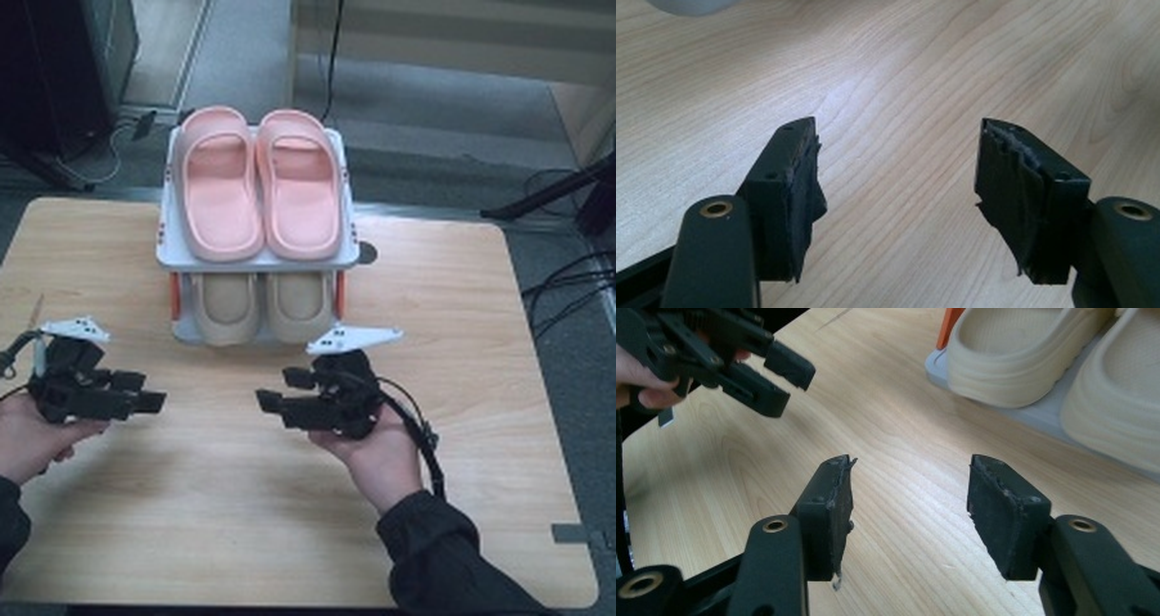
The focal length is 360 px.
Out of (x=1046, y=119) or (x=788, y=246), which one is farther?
(x=1046, y=119)

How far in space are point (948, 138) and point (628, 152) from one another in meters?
0.155

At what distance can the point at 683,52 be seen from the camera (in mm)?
160

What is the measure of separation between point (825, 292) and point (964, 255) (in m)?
0.073

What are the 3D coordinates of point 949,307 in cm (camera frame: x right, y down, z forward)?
(2.8, 7.1, 17.2)

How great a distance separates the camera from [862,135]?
0.606ft

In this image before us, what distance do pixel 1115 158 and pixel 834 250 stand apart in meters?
0.214

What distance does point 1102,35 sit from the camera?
318 millimetres

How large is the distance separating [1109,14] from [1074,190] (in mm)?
339

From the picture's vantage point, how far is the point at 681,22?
165 millimetres

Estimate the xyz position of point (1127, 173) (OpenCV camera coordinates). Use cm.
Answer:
(16.6, 1.4, 26.3)

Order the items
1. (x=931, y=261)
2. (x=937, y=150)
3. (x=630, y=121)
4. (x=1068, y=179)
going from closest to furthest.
(x=1068, y=179) < (x=630, y=121) < (x=931, y=261) < (x=937, y=150)

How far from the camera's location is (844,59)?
0.197 metres

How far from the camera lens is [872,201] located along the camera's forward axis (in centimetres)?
17.4

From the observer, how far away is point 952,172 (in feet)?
0.657

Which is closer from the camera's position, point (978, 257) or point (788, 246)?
point (788, 246)

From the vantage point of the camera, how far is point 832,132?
0.178 m

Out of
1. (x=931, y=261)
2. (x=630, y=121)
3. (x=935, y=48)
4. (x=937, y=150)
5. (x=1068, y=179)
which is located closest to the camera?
(x=1068, y=179)

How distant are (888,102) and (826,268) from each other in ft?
0.306

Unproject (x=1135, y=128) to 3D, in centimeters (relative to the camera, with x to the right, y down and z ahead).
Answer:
(18.8, -1.9, 28.7)

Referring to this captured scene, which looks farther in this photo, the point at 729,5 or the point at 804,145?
the point at 729,5

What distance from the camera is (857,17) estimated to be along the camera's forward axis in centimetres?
21.2
